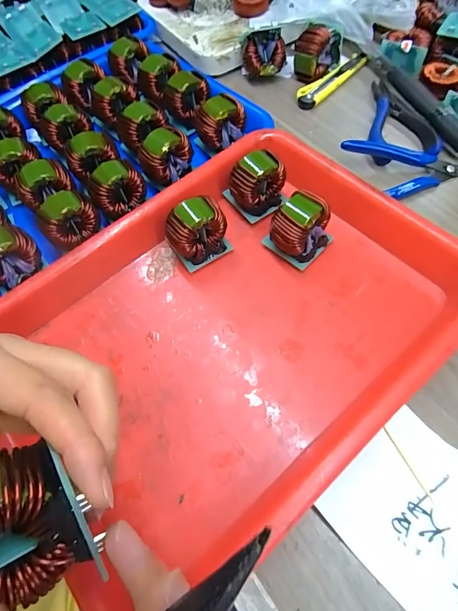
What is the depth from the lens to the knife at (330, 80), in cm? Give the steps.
Edges: (297, 104), (368, 59)
Actual span parallel to the image plane: about 9.7 cm
Span in the image = sqrt((368 - 297)^2 + (104 - 59)^2) = 84 px
Focal length: about 370 px
Depth = focal length * actual span / span in the image = 370 * 9.7 / 84 = 42.7 cm
